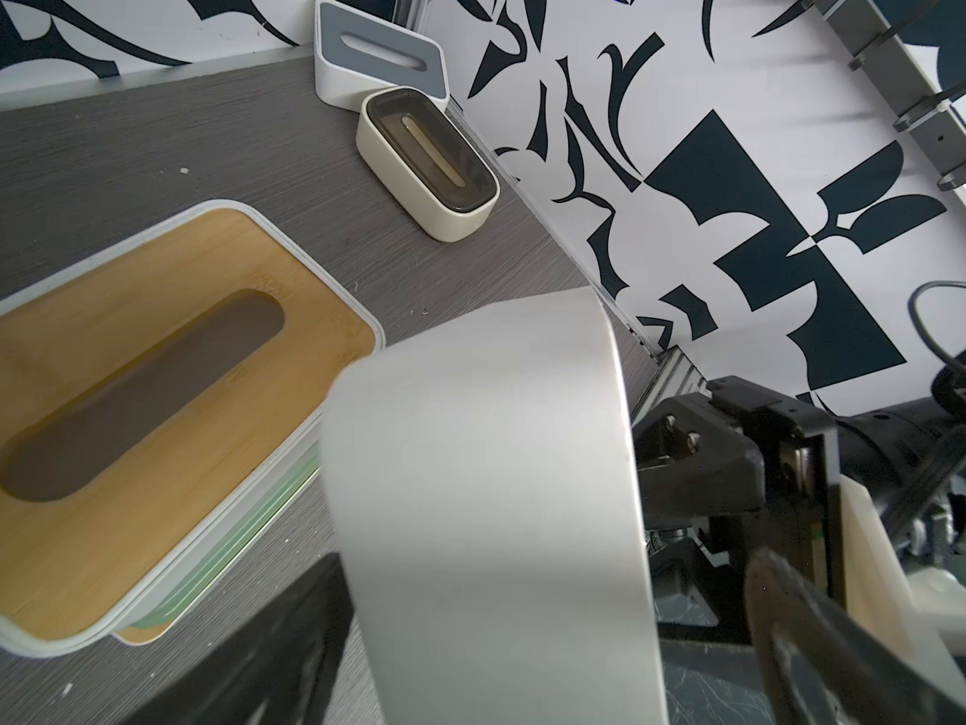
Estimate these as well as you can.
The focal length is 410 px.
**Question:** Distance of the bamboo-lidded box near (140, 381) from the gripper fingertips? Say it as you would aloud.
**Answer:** Twenty-one centimetres

